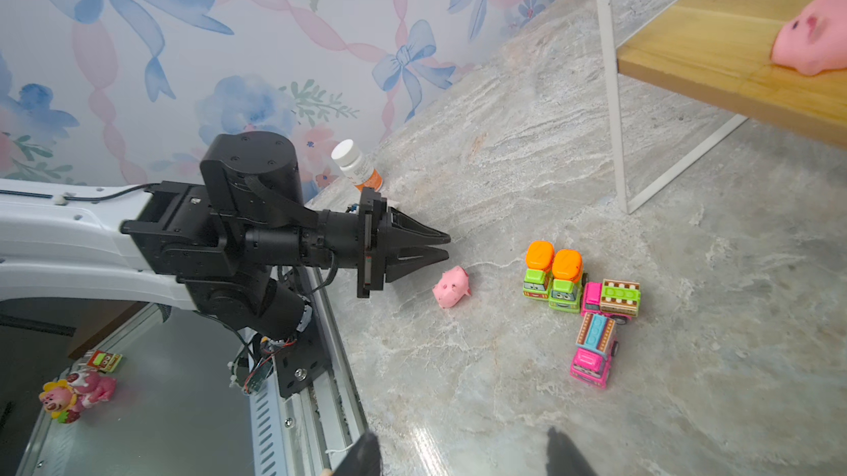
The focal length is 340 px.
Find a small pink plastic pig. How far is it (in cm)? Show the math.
Location: (449, 289)
Edge pixels: (435, 296), (468, 278)
Size in the image = √((468 − 435)² + (296 − 278)²) = 38 px
Real size ≈ 4.1 cm
Depth = focal length × real size / size in the image = 340 × 4.1 / 38 = 36.7 cm
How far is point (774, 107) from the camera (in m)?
0.18
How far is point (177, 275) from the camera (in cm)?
33.5
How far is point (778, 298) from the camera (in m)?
0.27
